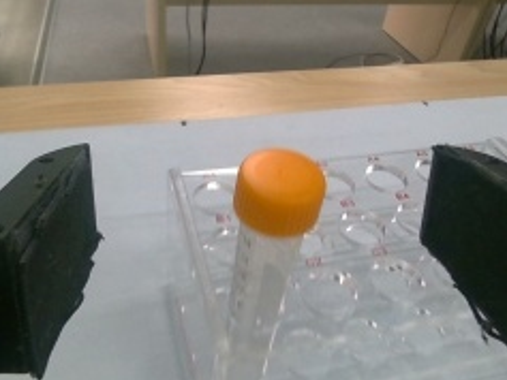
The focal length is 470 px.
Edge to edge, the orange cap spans 20 millimeters.
